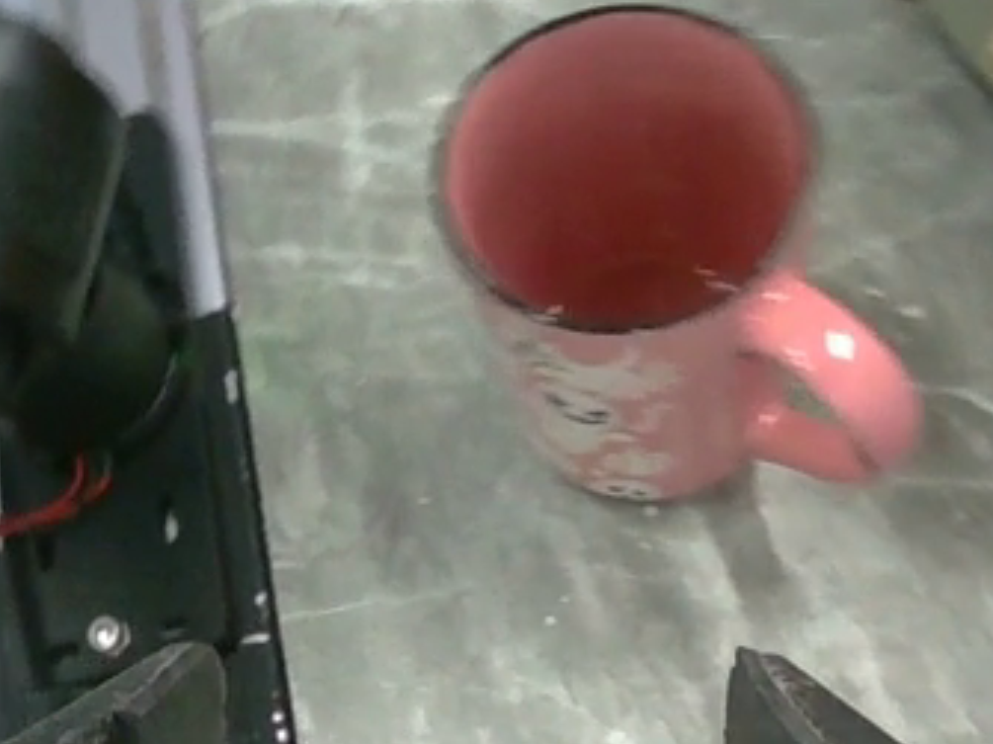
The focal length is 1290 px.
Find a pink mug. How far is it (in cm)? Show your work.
Location: (623, 152)
Endpoints: (568, 19), (741, 470)
Span in pixels = √((741 - 568)² + (470 - 19)²) = 483 px
True span ≈ 13.2 cm
Depth = focal length × true span / span in pixels = 1290 × 13.2 / 483 = 35.3 cm
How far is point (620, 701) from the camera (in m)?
0.371
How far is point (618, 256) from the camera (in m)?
0.352
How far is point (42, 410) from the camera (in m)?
0.362
